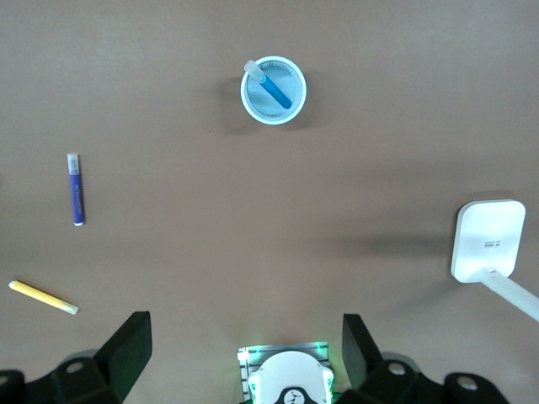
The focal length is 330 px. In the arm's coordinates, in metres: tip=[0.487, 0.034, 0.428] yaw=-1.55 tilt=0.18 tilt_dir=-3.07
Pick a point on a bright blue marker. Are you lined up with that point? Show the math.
Bright blue marker: pixel (255, 71)
Where the gripper would land: (260, 166)
Offset right in the image ~ -0.001 m
Offset up in the image ~ 0.147 m
Image right, in the arm's axes = (cos(yaw), sin(yaw)) = (cos(-1.55), sin(-1.55)) = (0.021, -1.000)
Image up, in the arm's axes = (-sin(yaw), cos(yaw)) = (1.000, 0.021)
Move = offset right * image right + offset up * image up = -0.001 * (0.021, -1.000) + 0.147 * (1.000, 0.021) = (0.147, 0.004) m
New position = tip + move = (0.487, 0.034) + (0.147, 0.004) = (0.634, 0.038) m
Length of the move = sqrt(0.147**2 + 0.004**2) = 0.147 m
Lined up (within 0.02 m)? 0.147 >= 0.02, so no
